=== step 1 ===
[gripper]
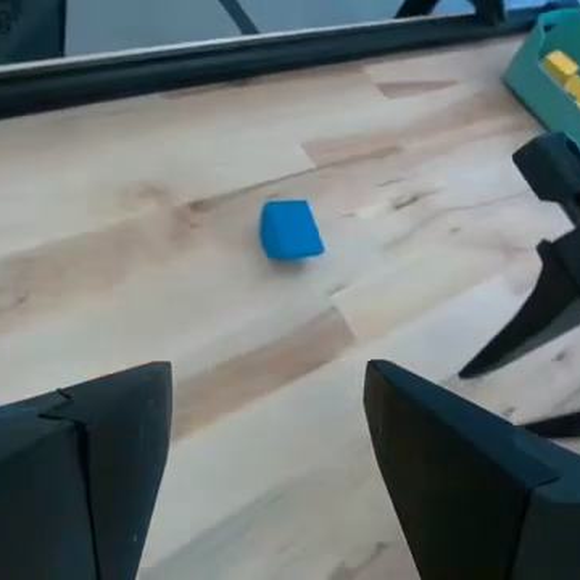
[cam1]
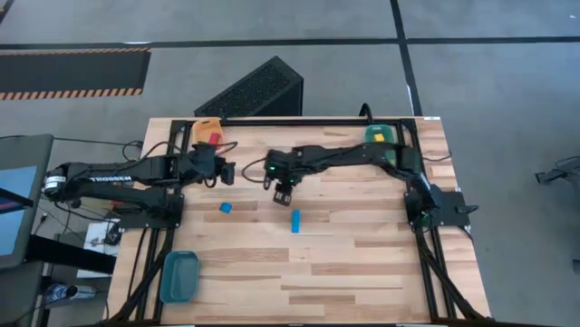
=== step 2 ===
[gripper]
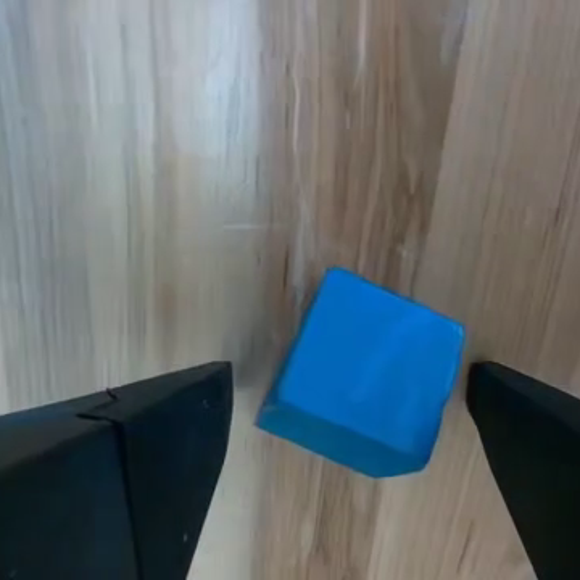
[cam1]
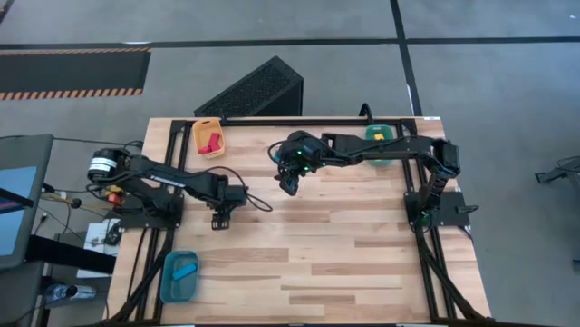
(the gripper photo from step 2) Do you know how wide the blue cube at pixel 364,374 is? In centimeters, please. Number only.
2.7
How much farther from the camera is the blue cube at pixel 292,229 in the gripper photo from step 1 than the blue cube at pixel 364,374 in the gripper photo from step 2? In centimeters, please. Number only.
24.4
